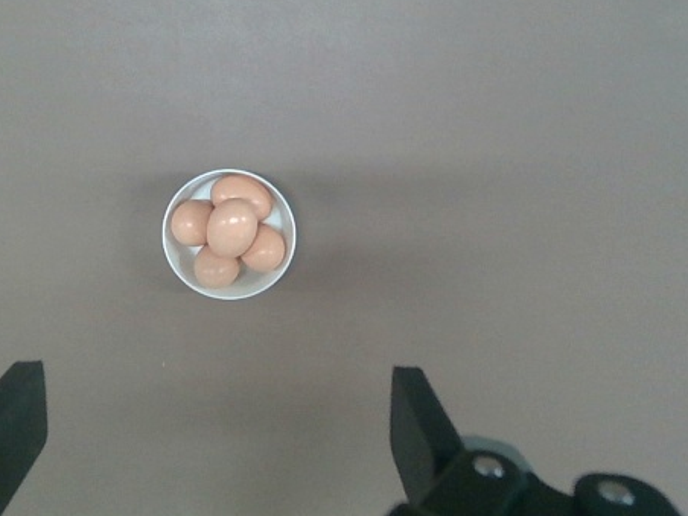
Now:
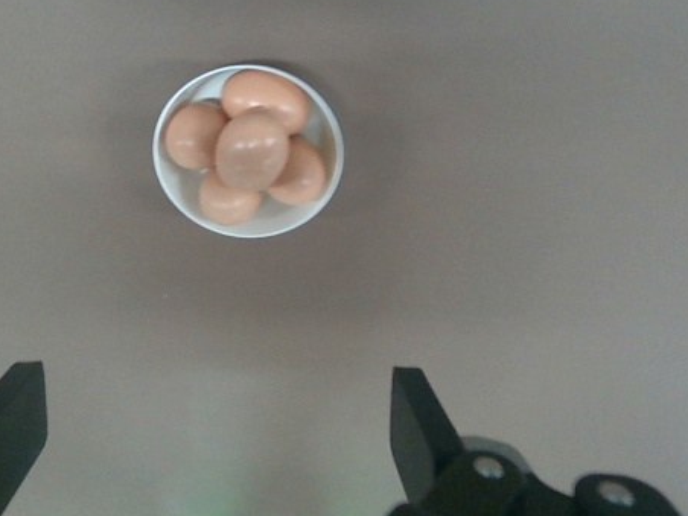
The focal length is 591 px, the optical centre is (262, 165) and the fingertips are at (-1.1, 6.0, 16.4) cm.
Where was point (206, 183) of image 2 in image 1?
[199, 257]
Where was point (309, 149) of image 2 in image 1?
[273, 231]
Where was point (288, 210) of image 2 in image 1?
[258, 278]
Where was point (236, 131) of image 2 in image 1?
[221, 211]
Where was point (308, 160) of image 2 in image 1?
[271, 237]
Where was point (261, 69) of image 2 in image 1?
[239, 172]
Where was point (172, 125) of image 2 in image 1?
[176, 212]
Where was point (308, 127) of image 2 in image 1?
[271, 216]
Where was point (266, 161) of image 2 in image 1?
[242, 233]
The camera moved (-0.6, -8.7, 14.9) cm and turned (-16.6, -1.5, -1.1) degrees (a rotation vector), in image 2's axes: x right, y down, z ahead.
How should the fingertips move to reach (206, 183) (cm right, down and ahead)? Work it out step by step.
Match in image 1: (199, 257)
Lens distortion: small
Without the rotation = (199, 257) rotated by (16.6, 1.5, 1.1) degrees = (215, 83)
Parallax in y = 83 − 183 = -100 px
Pixels from centre = 83 − 165 = -82 px
Depth = (focal length × move down − pixels from centre × move ahead) ÷ parallax = (591 × (-8.7) − (-82) × 14.9) ÷ (-100) = (-5141.7 − (-1221.8)) ÷ (-100) = -3919.9 ÷ (-100) = 39.2 cm
Right of the camera = (x − centre x) × depth ÷ focal length = (206 − 262) × 39.2 ÷ 591 = -3.7 cm
Down from the camera = (y − centre y) × depth ÷ focal length = (183 − 165) × 39.2 ÷ 591 = 1.2 cm
Offset = (right, down, depth) − fingertips = (-3.7, 1.2, 39.2) − (-1.1, 6.0, 16.4) = (-2.6, -4.8, 22.8) cm
Would closing now pinch that exact spot? no
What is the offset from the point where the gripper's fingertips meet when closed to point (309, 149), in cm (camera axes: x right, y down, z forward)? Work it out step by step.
Match in image 1: (273, 231)
Lens distortion: small
Without the rotation = (273, 231) rotated by (16.6, 1.5, 1.1) degrees = (289, 59)
Parallax in y = 59 − 149 = -90 px
Pixels from centre = 59 − 165 = -106 px
Depth = (focal length × move down − pixels from centre × move ahead) ÷ parallax = (591 × (-8.7) − (-106) × 14.9) ÷ (-90) = (-5141.7 − (-1579.4)) ÷ (-90) = -3562.3 ÷ (-90) = 39.6 cm
Right of the camera = (x − centre x) × depth ÷ focal length = (309 − 262) × 39.6 ÷ 591 = 3.1 cm
Down from the camera = (y − centre y) × depth ÷ focal length = (149 − 165) × 39.6 ÷ 591 = -1.1 cm
Offset = (right, down, depth) − fingertips = (3.1, -1.1, 39.6) − (-1.1, 6.0, 16.4) = (4.2, -7.1, 23.2) cm
Would closing now pinch that exact spot? no
